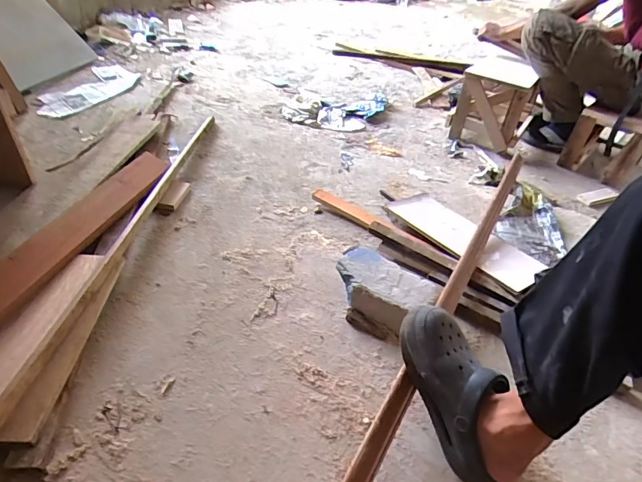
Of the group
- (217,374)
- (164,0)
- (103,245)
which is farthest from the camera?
(164,0)

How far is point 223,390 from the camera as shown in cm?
71.1

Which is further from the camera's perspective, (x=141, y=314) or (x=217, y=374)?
(x=141, y=314)

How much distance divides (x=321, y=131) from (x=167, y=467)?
118.8 cm

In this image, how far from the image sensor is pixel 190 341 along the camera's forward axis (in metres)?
0.777

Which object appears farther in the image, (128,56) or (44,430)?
(128,56)

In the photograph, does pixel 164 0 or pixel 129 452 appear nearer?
pixel 129 452

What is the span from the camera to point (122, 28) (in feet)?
6.646

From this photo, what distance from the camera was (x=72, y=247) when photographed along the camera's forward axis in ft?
2.838

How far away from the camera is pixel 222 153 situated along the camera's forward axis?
1.303m

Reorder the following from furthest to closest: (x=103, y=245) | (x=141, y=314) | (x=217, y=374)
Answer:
(x=103, y=245) > (x=141, y=314) > (x=217, y=374)

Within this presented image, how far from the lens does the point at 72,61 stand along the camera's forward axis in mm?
1563

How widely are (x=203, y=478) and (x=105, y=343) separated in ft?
1.020

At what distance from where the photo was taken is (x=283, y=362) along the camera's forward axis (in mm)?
761

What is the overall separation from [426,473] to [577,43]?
4.740 ft

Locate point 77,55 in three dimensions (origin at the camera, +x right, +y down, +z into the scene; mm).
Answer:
(-905, -691, 1556)

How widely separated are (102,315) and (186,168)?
1.778 feet

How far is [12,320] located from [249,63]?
156.4 cm

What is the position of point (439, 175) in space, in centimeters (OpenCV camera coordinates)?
(38.3, -21.1, 135.2)

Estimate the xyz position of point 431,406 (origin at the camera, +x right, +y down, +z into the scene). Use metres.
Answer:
(0.172, 0.257, 0.653)

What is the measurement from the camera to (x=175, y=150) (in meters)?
1.284

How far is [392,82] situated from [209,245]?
1.490 metres

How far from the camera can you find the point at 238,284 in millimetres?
896
